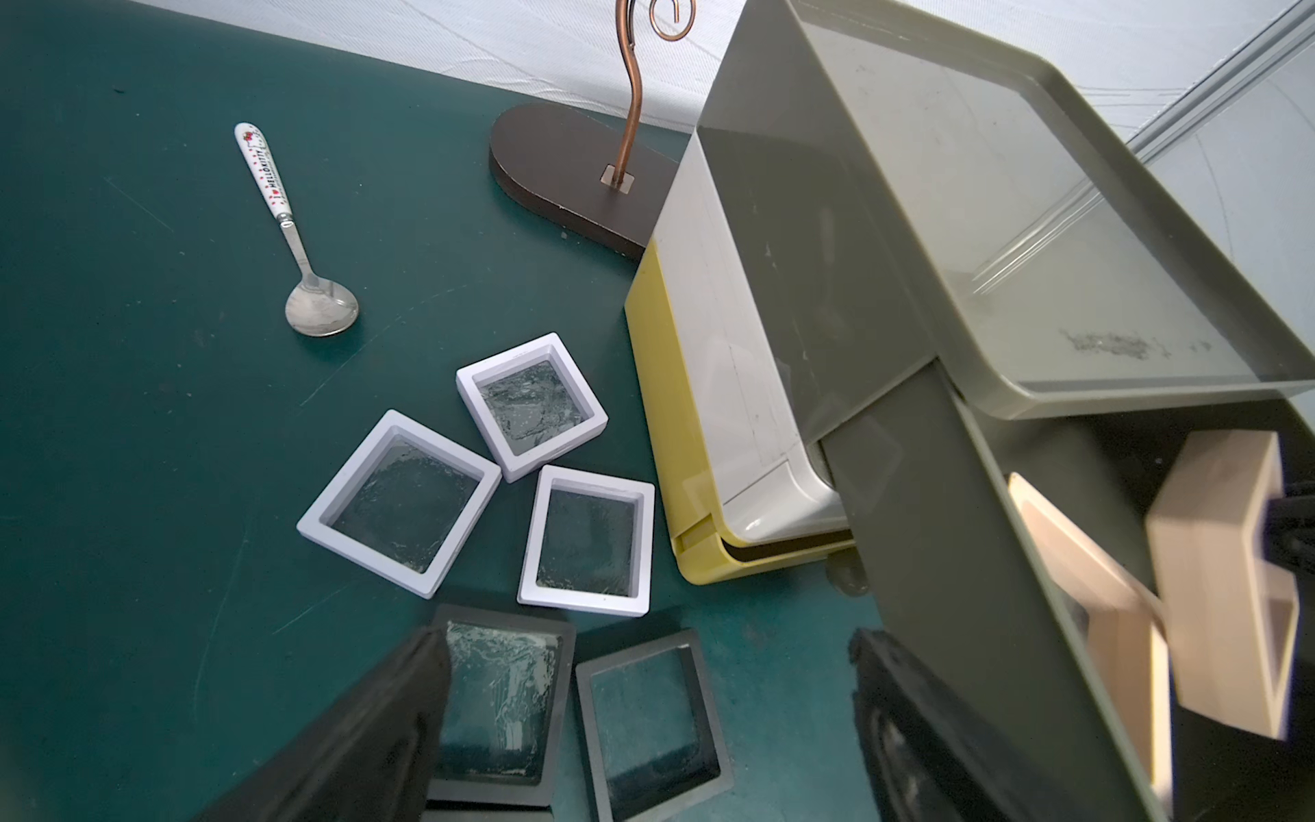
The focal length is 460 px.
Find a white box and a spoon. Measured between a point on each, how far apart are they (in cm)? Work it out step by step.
White box: at (399, 432), depth ≈ 25.2 cm
Spoon: at (322, 309), depth ≈ 26.6 cm
Difference across the image ≈ 8.4 cm
Depth difference = 26.6 - 25.2 = 1.4 cm
Distance = √(difference across the image² + depth difference²) = √(8.4² + 1.4²) = 8.5 cm
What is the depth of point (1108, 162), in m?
0.230
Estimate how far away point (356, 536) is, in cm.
23.2
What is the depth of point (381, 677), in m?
0.081
